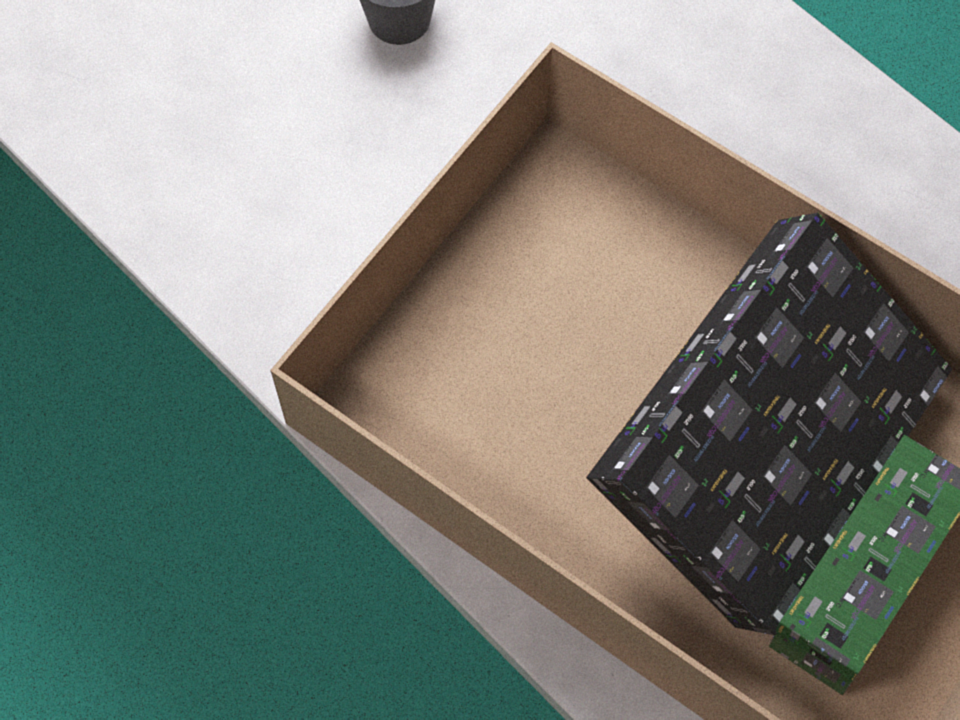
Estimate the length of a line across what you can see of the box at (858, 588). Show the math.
Actual size ~ 20.9 cm
Edge pixels: (804, 670), (944, 459)
Apparent size = sqrt((944 - 804)**2 + (670 - 459)**2) = 253 px
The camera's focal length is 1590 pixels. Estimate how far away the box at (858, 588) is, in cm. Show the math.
Depth = focal length * actual size / apparent size = 1590 * 20.9 / 253 = 131.3 cm
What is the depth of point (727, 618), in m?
1.331
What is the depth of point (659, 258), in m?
1.479
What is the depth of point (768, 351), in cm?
129.7
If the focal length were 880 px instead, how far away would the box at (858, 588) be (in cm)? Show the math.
Depth = focal length * actual size / apparent size = 880 * 20.9 / 253 = 72.7 cm
